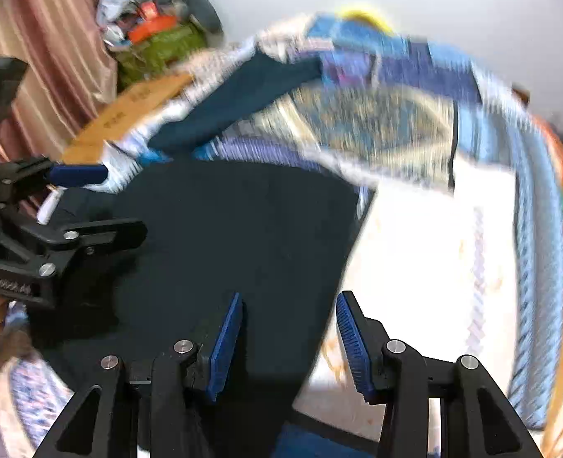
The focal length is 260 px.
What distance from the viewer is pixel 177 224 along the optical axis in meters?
0.17

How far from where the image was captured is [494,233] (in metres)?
0.18

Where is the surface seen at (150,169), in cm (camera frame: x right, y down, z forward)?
(-12.1, -5.5, 20.9)

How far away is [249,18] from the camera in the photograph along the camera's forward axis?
1168mm

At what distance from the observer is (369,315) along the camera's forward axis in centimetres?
14.2

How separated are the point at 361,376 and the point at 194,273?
112 millimetres

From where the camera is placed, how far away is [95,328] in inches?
5.22

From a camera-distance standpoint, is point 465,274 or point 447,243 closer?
point 465,274

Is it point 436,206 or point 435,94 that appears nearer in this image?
point 436,206

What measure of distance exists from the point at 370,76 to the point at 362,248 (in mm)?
420

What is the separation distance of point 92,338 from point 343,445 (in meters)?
0.17

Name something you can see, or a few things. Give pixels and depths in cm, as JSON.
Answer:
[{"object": "pale bedspread", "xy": [440, 251], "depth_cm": 16.7}, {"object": "teal garment", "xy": [233, 102], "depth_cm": 39.5}, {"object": "pants", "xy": [233, 231], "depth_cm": 15.9}]

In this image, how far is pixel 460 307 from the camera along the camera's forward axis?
13.5cm

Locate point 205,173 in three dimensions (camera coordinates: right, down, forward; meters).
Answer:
(-0.060, -0.044, 0.192)

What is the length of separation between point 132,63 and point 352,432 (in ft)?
6.03

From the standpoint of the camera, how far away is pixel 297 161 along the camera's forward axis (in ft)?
0.77

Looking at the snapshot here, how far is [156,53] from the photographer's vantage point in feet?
3.57

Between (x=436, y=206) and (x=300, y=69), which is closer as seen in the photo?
(x=436, y=206)
